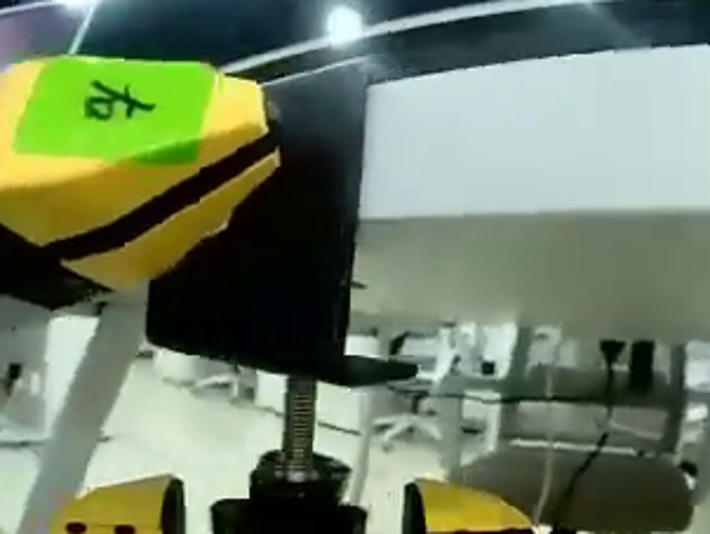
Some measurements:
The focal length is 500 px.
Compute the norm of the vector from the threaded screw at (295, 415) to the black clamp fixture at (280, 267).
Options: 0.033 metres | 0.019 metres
0.033 metres
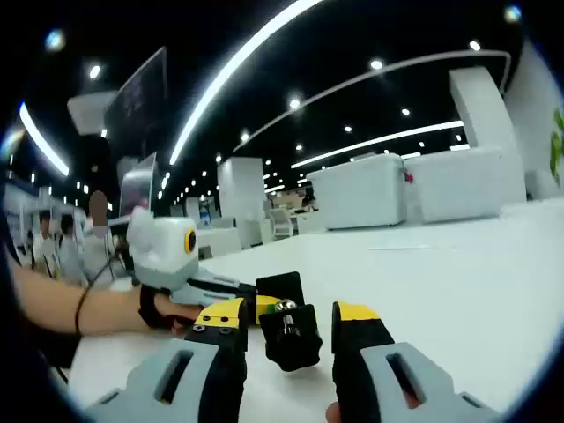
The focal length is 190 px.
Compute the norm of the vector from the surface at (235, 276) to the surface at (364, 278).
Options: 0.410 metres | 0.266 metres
0.266 metres
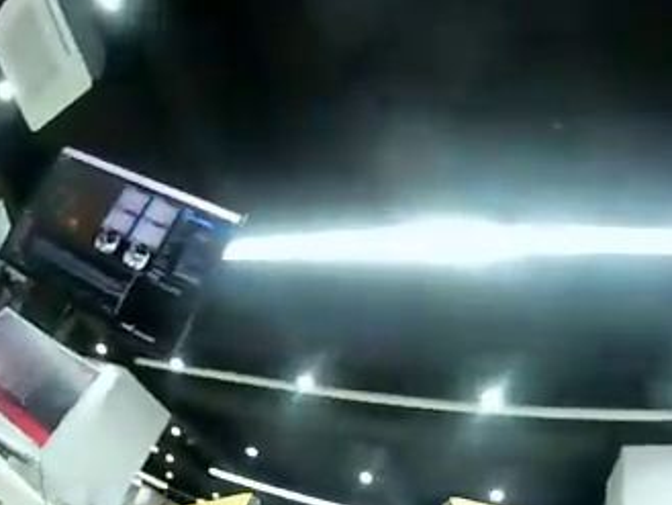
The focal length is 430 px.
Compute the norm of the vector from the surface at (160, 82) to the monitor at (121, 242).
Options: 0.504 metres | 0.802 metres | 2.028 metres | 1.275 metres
2.028 metres
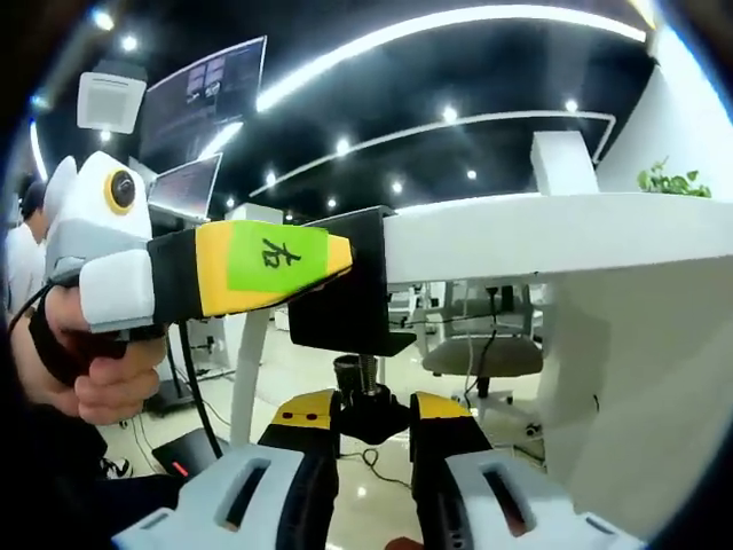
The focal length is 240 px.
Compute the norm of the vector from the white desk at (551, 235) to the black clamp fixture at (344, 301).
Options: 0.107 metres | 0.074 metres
0.074 metres
